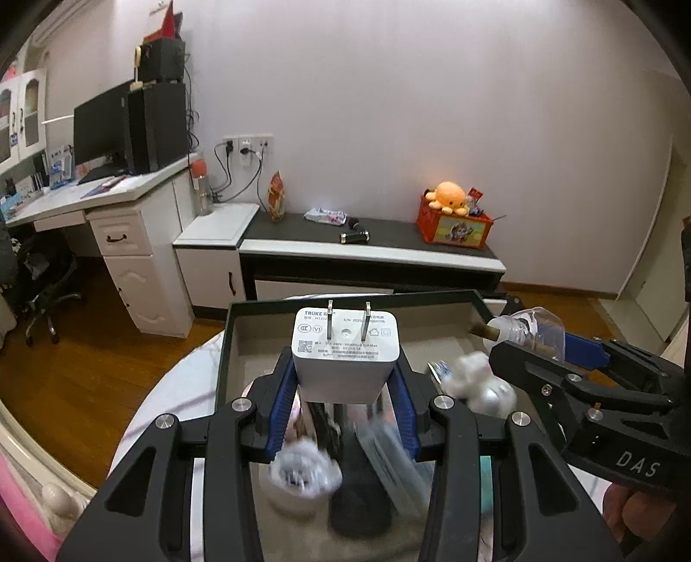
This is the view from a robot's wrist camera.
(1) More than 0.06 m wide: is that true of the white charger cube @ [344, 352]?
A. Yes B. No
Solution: B
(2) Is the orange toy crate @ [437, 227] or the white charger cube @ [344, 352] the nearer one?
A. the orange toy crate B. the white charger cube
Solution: B
